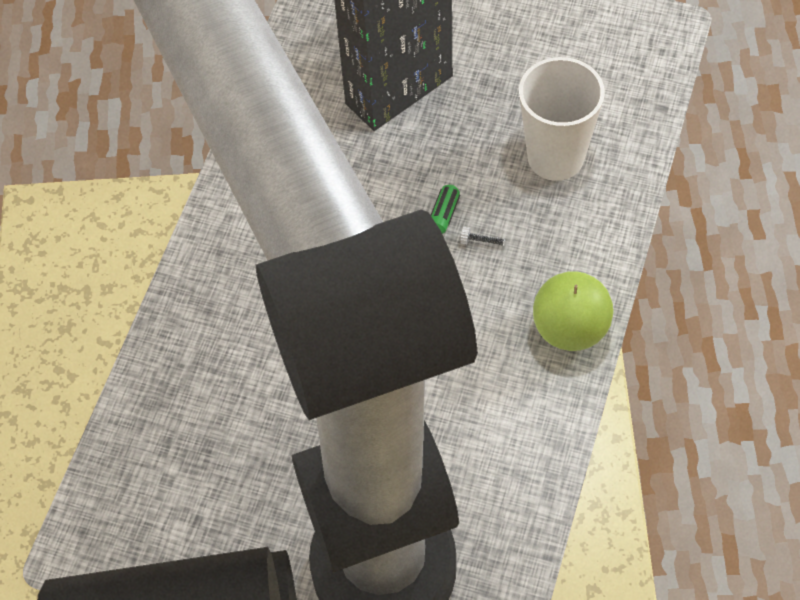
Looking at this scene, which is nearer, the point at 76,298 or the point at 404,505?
the point at 404,505

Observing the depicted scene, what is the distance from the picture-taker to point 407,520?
101.6 centimetres

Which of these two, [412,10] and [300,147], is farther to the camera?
[412,10]

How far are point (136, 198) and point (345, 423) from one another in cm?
55.2

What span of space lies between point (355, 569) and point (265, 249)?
1.171 feet

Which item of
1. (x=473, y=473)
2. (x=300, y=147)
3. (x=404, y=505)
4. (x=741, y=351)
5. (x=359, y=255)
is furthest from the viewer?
(x=741, y=351)

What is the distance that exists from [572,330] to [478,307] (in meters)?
0.095

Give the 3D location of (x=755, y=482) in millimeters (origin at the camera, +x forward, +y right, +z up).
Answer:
(1854, 411, -211)

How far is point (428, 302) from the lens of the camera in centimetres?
75.7

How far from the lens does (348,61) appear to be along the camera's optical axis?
132.2 cm

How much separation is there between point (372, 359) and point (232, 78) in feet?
0.613

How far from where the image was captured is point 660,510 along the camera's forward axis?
1.841 meters

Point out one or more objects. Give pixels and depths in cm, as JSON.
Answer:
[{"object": "cup", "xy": [561, 102], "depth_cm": 132.8}]

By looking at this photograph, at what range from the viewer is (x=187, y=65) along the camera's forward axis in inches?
34.33

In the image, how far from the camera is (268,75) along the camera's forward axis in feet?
2.788

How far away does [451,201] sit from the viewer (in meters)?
1.316

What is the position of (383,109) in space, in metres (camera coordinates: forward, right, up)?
(1.356, -0.014, 0.161)

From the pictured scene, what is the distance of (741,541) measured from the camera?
1.819 meters
